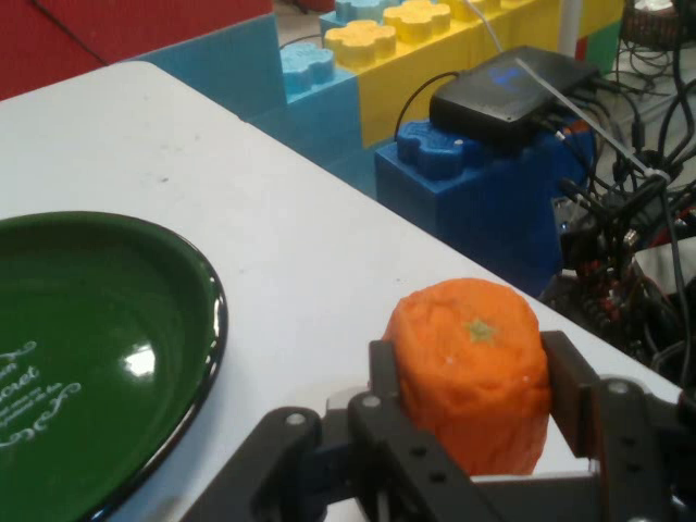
farther one between the spot at pixel (342, 35) and the spot at pixel (641, 61) = The spot at pixel (641, 61)
farther one between the spot at pixel (574, 397) and the spot at pixel (7, 108) = The spot at pixel (7, 108)
farther one between the spot at pixel (233, 436) and the spot at pixel (211, 190) = The spot at pixel (211, 190)
the spot at pixel (448, 257) range from camera = 36.6 centimetres
Euclidean distance the spot at pixel (7, 108) to the spot at pixel (641, 61) = 221.7 centimetres
